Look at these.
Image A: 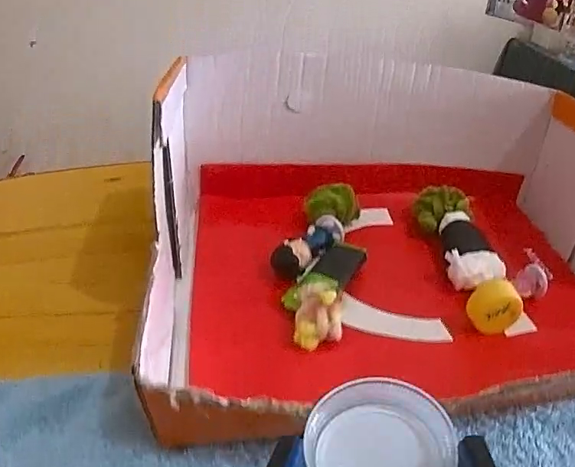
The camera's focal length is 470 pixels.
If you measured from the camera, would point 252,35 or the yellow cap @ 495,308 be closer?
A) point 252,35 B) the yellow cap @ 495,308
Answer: B)
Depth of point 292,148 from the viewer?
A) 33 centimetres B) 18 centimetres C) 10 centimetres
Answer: A)
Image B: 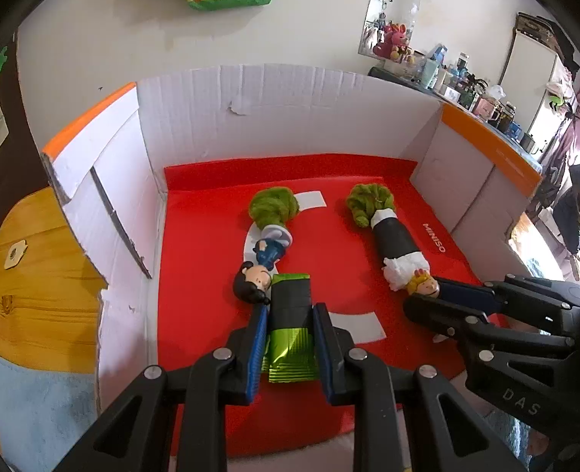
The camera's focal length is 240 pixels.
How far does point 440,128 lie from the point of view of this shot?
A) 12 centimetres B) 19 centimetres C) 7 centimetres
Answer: B)
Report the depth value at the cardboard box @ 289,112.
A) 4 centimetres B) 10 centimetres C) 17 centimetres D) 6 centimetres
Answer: C)
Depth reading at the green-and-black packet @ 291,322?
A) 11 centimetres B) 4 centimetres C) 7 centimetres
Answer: A)
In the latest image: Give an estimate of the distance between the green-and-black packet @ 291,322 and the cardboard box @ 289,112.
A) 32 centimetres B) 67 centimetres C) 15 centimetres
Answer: C)
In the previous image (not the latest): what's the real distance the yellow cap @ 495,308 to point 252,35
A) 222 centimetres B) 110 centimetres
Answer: B)
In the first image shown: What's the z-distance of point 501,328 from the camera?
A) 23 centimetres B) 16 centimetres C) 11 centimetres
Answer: A)
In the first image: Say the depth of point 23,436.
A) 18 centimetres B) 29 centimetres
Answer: A)
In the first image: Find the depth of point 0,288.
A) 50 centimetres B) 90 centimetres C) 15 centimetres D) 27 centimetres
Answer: D)
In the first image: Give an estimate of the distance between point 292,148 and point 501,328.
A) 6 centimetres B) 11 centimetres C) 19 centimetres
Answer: C)
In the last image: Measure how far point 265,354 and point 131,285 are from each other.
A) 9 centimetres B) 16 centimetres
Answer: A)
